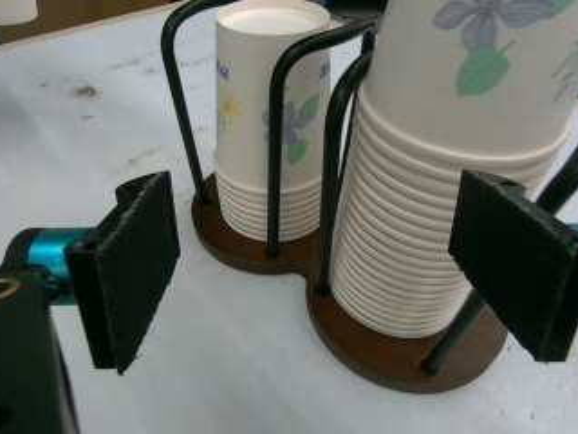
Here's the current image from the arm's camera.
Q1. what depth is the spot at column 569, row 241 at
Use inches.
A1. 2.7 inches or so.

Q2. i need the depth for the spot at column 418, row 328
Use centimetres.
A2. It's roughly 18.7 centimetres from the lens.

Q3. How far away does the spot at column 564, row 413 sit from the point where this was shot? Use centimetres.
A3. Looks like 18.1 centimetres.

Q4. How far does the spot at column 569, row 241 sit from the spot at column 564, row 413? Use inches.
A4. Looks like 6.4 inches.

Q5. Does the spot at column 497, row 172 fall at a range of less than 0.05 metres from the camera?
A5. No.

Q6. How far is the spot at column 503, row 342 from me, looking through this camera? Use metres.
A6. Close to 0.195 metres.

